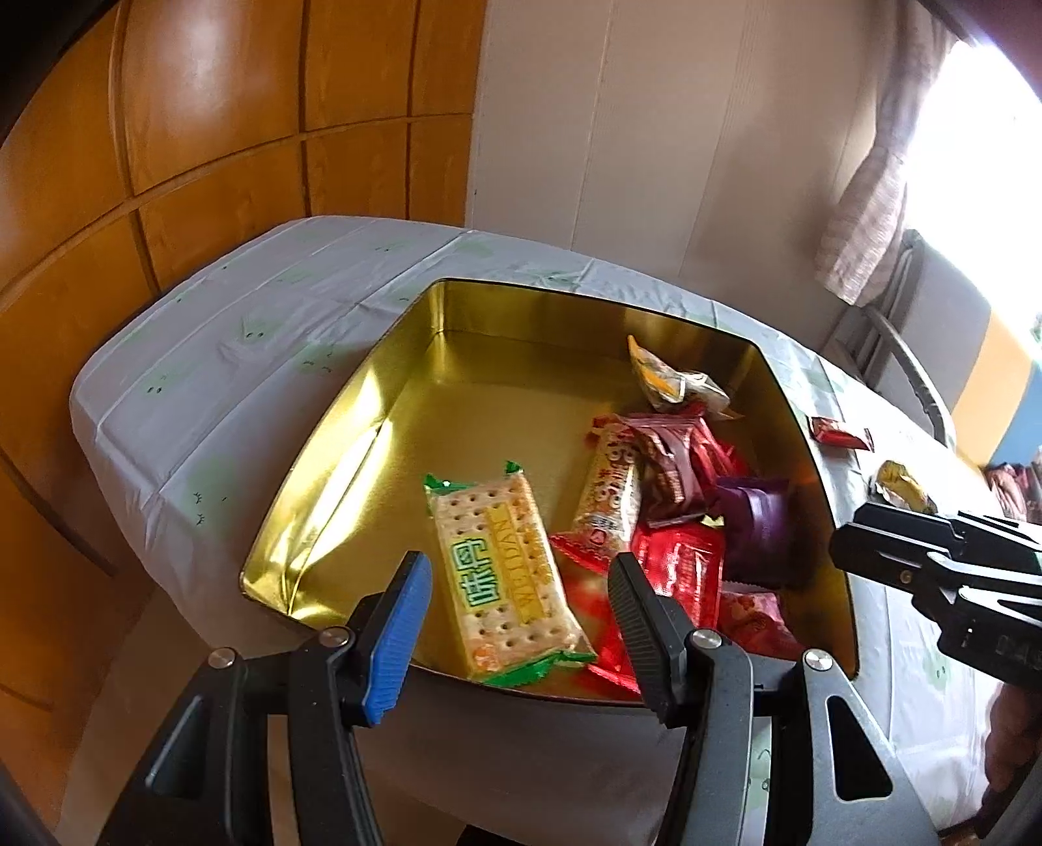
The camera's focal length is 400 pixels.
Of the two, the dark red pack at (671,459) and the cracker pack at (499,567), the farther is the dark red pack.
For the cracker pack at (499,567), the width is 4.9 centimeters.
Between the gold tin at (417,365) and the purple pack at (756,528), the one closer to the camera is the purple pack.
